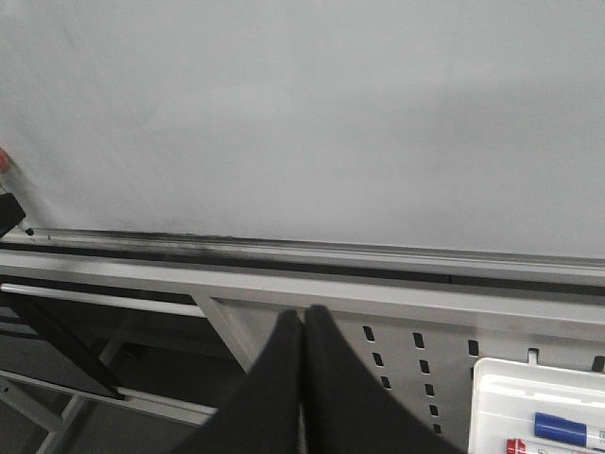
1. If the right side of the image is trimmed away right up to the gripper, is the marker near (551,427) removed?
Yes.
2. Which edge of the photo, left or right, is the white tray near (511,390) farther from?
Left.
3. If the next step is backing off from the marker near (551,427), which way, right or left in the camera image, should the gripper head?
Left.
